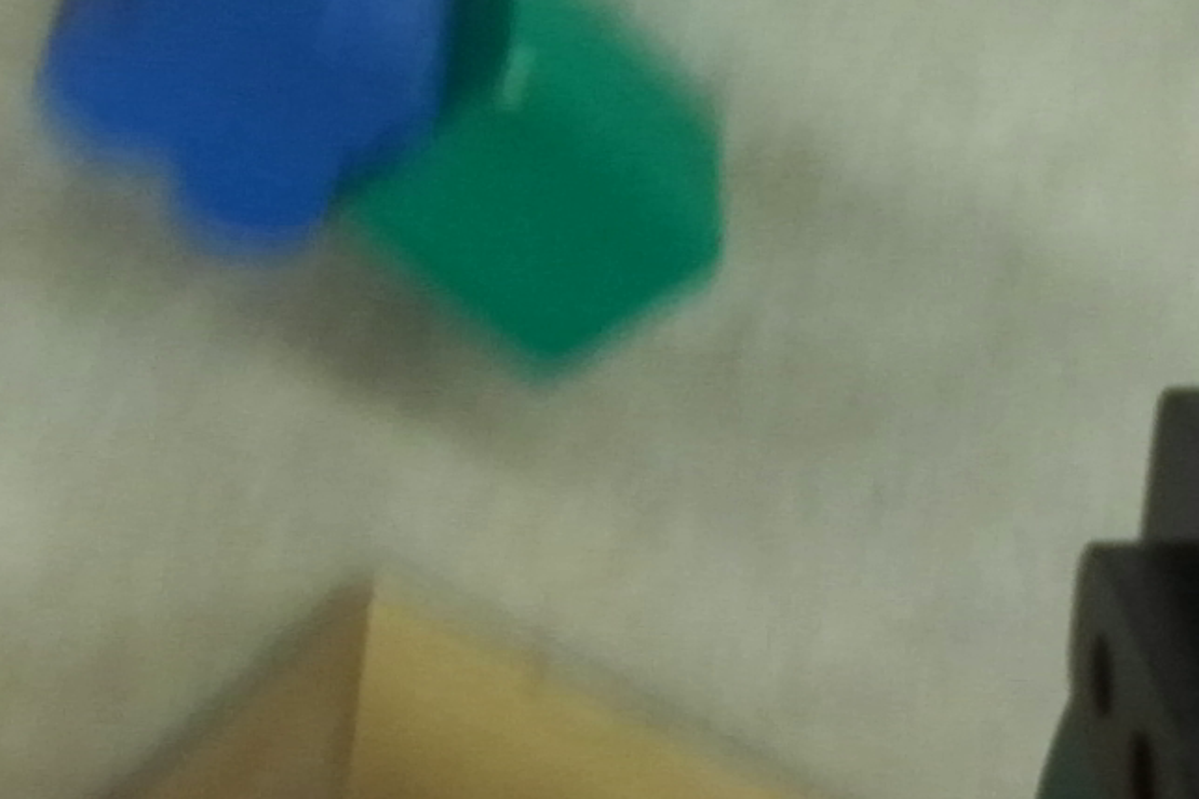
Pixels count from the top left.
1. Can you estimate how wide the green block at column 553, row 203 actually is? Roughly is fine. Reply in plain English.
The true width of the green block at column 553, row 203 is 4 cm.
2. How far from the camera would you say the blue block at column 242, row 69 is? Roughly is fine. Reply in plain English.
The blue block at column 242, row 69 sits 22 cm from the camera.
